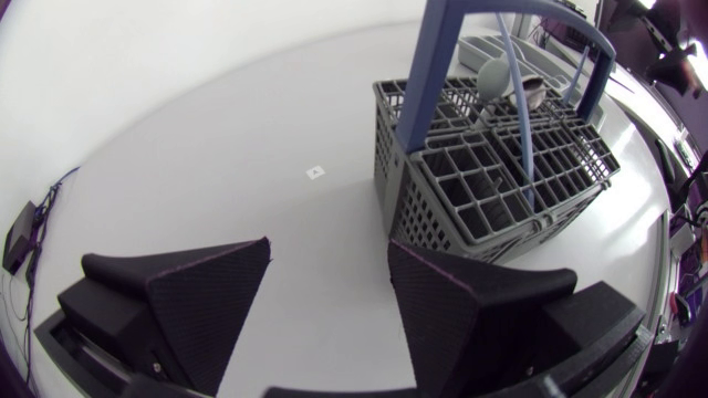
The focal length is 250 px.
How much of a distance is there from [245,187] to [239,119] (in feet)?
0.469

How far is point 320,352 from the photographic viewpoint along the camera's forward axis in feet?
0.561

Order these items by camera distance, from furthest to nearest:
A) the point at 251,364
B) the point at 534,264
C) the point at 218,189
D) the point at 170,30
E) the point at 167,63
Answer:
the point at 167,63 > the point at 170,30 > the point at 218,189 > the point at 534,264 > the point at 251,364

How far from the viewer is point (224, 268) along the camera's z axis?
70 mm

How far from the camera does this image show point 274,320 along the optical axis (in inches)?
7.44

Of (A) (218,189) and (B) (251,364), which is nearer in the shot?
(B) (251,364)

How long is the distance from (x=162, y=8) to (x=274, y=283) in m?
0.527

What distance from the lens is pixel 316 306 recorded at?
0.645ft

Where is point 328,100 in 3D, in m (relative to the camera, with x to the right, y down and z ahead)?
(-0.025, -0.127, 0.383)

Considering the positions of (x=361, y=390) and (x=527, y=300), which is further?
(x=361, y=390)

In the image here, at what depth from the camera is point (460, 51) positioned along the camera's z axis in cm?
44.3

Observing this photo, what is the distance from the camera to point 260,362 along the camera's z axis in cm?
16.4

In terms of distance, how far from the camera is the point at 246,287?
84 millimetres

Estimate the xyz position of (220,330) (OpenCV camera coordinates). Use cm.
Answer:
(-3.9, 4.8, 6.3)

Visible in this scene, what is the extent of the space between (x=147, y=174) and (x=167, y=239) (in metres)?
0.145

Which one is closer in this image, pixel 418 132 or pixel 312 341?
pixel 418 132

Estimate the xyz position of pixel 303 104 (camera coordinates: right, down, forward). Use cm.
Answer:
(-6.3, -11.9, 37.8)

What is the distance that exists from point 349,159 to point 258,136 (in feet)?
0.451

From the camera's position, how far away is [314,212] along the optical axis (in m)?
0.257

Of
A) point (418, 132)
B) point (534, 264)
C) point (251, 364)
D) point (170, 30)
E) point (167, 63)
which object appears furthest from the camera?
point (167, 63)

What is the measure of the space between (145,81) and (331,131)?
430mm

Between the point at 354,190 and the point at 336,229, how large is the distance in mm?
50

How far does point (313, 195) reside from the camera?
271mm
